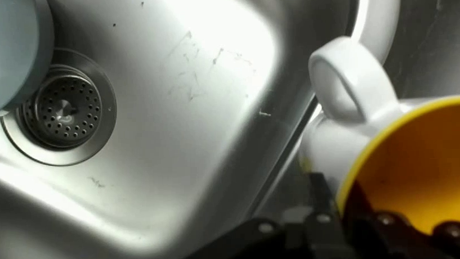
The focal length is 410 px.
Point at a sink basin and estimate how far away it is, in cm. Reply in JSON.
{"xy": [25, 236], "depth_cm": 39.7}
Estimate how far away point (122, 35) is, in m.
0.414
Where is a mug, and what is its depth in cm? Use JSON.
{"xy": [448, 157], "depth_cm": 18.2}
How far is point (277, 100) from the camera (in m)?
0.407
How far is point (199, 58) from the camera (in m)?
0.414
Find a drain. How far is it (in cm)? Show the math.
Pixel: (60, 126)
Edge pixels: (32, 158), (101, 70)
Apparent size = √((101 − 32)² + (158 − 70)²) = 112 px
True size ≈ 11.7 cm
Depth = focal length × true size / apparent size = 410 × 11.7 / 112 = 42.8 cm
